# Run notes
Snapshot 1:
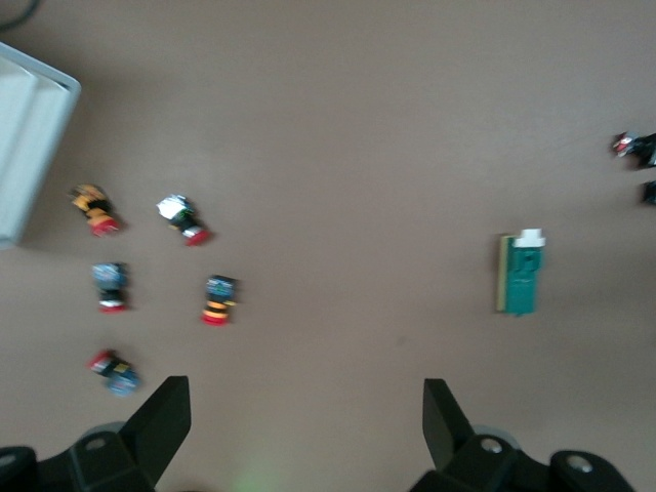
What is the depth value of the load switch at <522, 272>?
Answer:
602mm
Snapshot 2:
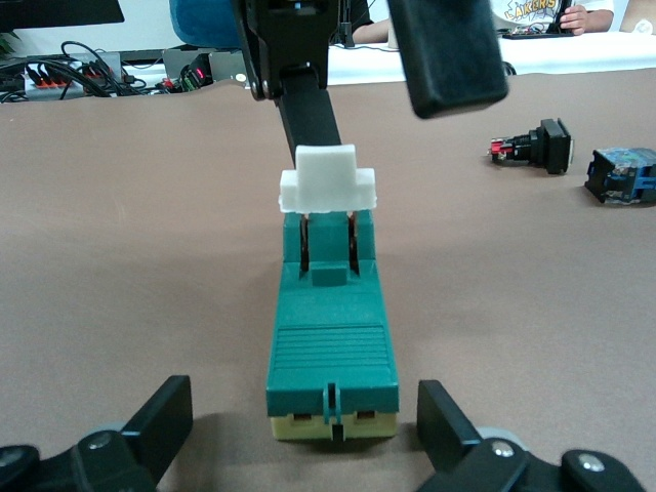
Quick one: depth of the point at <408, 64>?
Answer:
132mm
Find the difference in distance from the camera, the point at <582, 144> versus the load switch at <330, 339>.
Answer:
250mm
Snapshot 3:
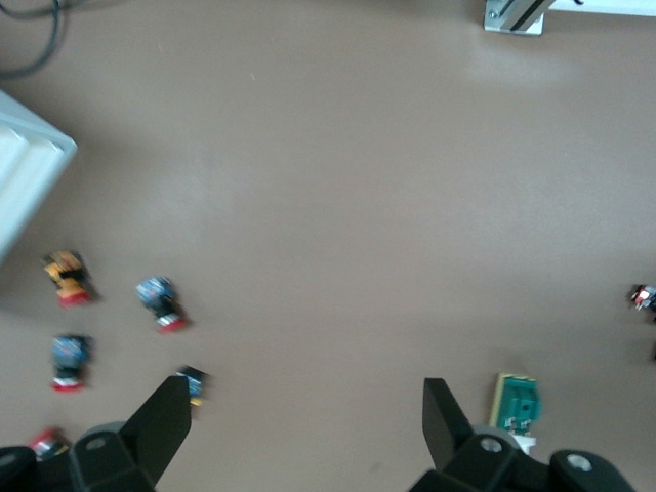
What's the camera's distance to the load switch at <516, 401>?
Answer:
537mm
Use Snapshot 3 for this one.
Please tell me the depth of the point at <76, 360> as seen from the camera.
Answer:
564mm
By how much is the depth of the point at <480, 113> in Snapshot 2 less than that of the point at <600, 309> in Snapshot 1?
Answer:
152mm
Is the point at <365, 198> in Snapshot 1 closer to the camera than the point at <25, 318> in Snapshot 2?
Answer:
no
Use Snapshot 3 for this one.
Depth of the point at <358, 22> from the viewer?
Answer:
557mm
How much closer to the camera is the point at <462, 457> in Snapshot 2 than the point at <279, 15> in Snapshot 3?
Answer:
452mm
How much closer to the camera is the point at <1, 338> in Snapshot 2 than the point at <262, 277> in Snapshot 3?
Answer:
387mm
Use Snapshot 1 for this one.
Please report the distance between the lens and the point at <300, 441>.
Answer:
675mm
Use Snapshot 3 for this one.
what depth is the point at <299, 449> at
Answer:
590mm
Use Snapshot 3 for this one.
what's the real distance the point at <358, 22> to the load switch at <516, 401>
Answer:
570mm
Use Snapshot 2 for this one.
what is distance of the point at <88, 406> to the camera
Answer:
157mm
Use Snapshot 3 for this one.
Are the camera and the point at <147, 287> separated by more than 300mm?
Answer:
yes
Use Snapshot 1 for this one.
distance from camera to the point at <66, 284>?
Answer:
645mm
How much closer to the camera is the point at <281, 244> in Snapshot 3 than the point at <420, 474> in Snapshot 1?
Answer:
106mm
